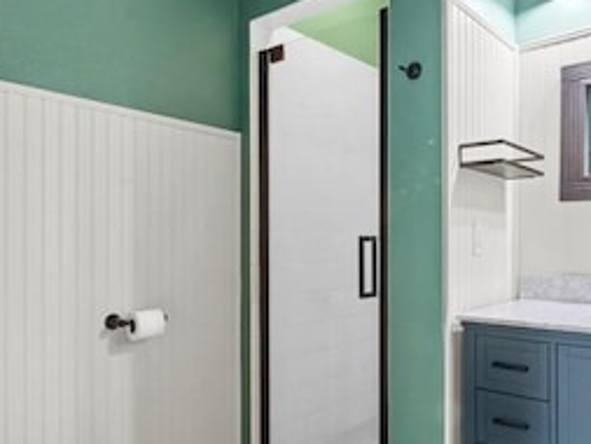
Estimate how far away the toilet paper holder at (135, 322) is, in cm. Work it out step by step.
Endpoints: (103, 322), (167, 322)
Physical span ≈ 23.8 cm
Span in pixels = 167 - 103 = 64 px
Focal length ≈ 540 px
Distance from the camera = focal length · physical span / span in pixels = 540 · 23.8 / 64 = 200.8 cm
